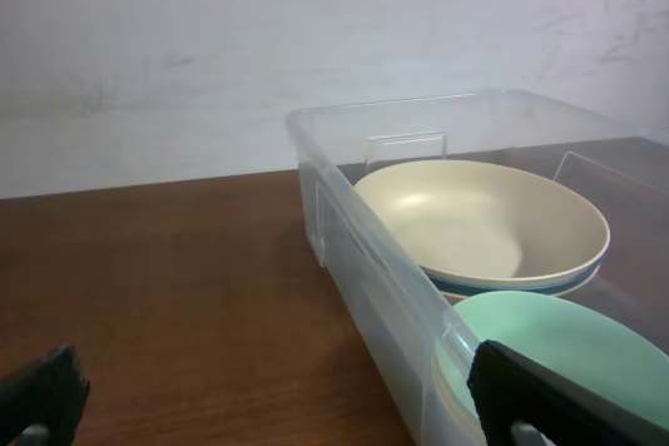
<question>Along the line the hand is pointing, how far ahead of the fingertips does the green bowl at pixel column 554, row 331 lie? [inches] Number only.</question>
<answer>5.0</answer>
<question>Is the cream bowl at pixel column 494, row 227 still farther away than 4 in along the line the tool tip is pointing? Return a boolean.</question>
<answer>true</answer>
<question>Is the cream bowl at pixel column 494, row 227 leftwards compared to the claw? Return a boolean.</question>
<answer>false</answer>
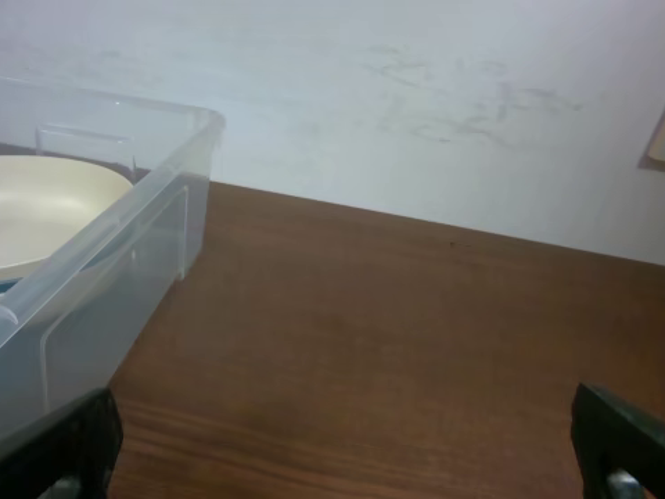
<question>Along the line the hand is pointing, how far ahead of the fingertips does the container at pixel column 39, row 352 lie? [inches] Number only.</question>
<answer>3.6</answer>
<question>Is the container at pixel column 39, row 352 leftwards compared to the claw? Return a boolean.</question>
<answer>true</answer>
